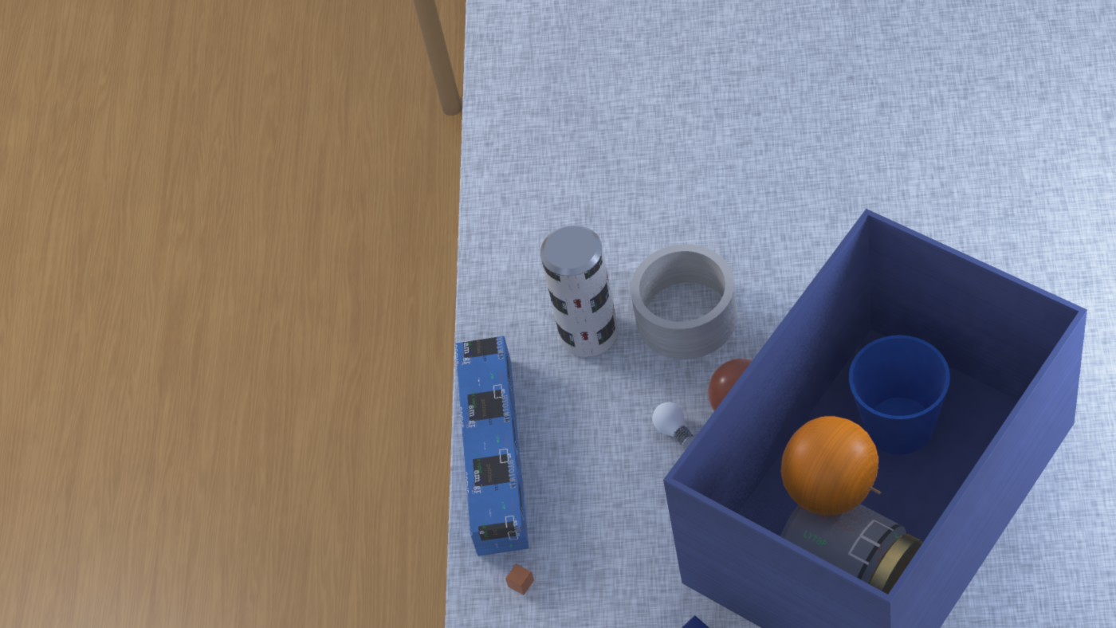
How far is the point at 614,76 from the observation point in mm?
2159

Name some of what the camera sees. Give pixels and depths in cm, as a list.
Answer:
- bulb (672, 422): 189.8 cm

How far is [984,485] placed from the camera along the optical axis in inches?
67.00

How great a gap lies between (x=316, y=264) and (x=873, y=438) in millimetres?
1254

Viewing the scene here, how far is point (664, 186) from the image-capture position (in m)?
2.074

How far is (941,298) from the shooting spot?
1.843 metres

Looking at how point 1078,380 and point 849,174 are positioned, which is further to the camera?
point 849,174

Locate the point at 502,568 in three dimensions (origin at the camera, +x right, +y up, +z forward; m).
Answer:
(-0.047, -0.215, 1.865)

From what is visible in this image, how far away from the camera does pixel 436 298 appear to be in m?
2.906

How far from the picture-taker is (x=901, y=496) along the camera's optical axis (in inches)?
72.89

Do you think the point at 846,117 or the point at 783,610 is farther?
the point at 846,117

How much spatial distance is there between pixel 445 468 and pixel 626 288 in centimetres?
79.9

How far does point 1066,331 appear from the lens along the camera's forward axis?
172.5cm

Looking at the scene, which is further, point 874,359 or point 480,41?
point 480,41

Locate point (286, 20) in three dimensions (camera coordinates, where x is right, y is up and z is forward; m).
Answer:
(-0.396, 0.428, 3.227)

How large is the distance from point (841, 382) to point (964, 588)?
8.82 inches

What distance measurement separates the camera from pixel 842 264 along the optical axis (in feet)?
5.956

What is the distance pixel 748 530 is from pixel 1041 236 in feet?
1.599
